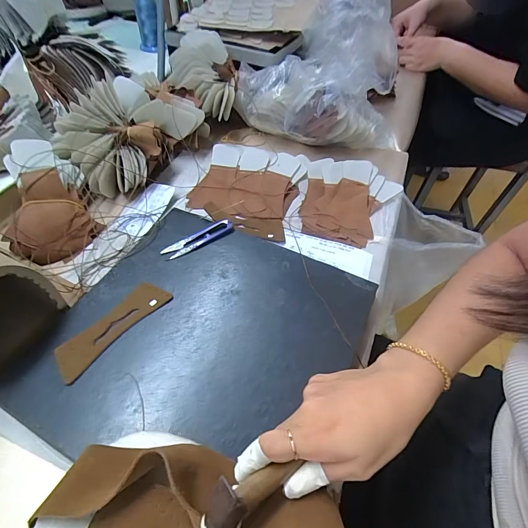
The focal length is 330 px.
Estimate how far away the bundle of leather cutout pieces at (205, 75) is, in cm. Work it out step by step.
Endpoints: (207, 30), (207, 117)
Actual size ≈ 16.4 cm
Size in pixels = 117 - 30 = 87 px
Distance = focal length × actual size / size in pixels = 330 × 16.4 / 87 = 62.2 cm
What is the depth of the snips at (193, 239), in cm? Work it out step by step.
Endpoints: (161, 255), (228, 221)
Actual size ≈ 10.0 cm
Size in pixels = √((228 - 161)² + (255 - 221)²) = 75 px
Distance = focal length × actual size / size in pixels = 330 × 10.0 / 75 = 44.0 cm
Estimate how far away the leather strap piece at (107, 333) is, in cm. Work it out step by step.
Endpoints: (59, 373), (160, 288)
Actual size ≈ 14.5 cm
Size in pixels = √((160 - 59)² + (373 - 288)²) = 132 px
Distance = focal length × actual size / size in pixels = 330 × 14.5 / 132 = 36.2 cm
